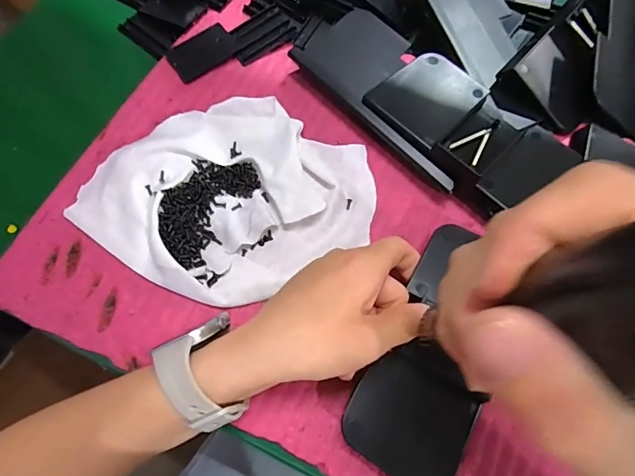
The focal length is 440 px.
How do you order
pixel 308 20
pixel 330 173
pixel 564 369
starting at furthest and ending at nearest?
pixel 308 20 → pixel 330 173 → pixel 564 369

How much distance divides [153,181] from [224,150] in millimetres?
58

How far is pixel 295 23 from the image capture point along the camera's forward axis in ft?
1.23

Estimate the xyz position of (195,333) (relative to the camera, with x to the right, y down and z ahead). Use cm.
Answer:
(-6.7, 5.2, 23.6)

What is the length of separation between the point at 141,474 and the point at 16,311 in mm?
866

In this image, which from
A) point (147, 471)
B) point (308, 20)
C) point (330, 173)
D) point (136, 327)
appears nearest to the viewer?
point (136, 327)

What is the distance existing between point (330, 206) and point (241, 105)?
10.9cm

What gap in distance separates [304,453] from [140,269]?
0.530ft

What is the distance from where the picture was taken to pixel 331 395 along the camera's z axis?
278 mm

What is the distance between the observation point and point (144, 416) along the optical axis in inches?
9.24

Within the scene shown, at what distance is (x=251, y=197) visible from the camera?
0.32m

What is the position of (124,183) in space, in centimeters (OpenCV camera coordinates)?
(-14.4, -4.0, 31.8)

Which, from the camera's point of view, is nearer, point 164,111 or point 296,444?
point 296,444

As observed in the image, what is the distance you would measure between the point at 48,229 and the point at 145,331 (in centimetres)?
10.7

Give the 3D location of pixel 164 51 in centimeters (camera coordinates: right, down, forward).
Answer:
(-13.1, -15.9, 36.9)

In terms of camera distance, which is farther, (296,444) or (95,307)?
(95,307)

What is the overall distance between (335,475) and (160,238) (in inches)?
7.44

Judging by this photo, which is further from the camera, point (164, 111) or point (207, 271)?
point (164, 111)

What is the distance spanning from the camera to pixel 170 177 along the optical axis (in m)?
0.32

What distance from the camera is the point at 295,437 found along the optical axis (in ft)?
0.88

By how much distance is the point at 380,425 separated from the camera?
25.7cm

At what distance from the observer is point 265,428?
27.0 cm

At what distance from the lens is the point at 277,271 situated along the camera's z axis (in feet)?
1.01
